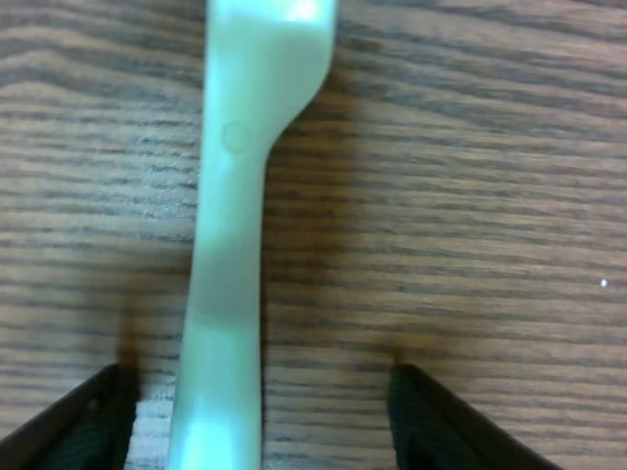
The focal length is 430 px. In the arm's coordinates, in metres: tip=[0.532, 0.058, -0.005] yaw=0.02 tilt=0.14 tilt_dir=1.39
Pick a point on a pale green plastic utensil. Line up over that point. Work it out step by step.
Pale green plastic utensil: pixel (234, 235)
Where the gripper would land: (253, 388)
Offset right in the image ≈ -0.004 m
Offset up in the image ≈ 0.037 m
Image right, in the arm's axes = (cos(yaw), sin(yaw)) = (cos(0.02), sin(0.02)) = (1.000, 0.020)
Image up, in the arm's axes = (-sin(yaw), cos(yaw)) = (-0.020, 1.000)
Move = offset right * image right + offset up * image up = -0.004 * (1.000, 0.020) + 0.037 * (-0.020, 1.000) = (-0.005, 0.037) m
Target = tip + move = (0.532, 0.058) + (-0.005, 0.037) = (0.527, 0.095) m
Distance to move = sqrt((-0.005)^2 + 0.037^2) = 0.037 m
Lined up before moving (within 0.02 m)? 0.037 >= 0.02, so no
